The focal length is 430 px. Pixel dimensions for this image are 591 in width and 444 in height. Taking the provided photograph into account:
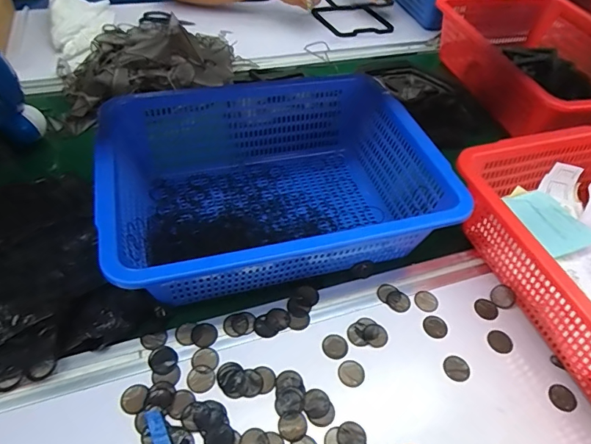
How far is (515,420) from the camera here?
43.1 centimetres

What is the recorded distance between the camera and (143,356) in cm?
43.9

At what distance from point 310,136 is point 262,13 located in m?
0.494

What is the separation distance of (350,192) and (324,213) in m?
0.059

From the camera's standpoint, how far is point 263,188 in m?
0.621

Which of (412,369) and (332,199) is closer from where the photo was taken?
(412,369)

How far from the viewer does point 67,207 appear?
538 millimetres

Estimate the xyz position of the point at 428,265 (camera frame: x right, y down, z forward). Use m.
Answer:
(0.171, 0.055, 0.548)

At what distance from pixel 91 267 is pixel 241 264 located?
20.1cm

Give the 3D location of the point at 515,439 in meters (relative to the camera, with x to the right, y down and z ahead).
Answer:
(0.216, 0.214, 0.419)

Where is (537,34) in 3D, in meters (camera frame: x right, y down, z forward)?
(0.518, -0.403, 0.915)

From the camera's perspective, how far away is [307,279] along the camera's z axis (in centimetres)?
51.0

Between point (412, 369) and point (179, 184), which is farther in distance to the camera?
point (179, 184)

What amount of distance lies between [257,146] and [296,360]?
0.325 m

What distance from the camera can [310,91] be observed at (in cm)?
63.0

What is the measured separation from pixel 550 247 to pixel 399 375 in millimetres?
249

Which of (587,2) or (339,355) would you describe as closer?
(339,355)

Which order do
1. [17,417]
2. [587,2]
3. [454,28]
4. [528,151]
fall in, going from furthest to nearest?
[587,2] → [454,28] → [528,151] → [17,417]

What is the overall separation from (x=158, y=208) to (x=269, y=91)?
22.6cm

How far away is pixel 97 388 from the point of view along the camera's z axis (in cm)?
41.5

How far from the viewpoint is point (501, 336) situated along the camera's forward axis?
0.488 m

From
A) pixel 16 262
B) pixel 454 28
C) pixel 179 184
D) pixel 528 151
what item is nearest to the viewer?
pixel 16 262

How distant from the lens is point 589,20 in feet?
2.795
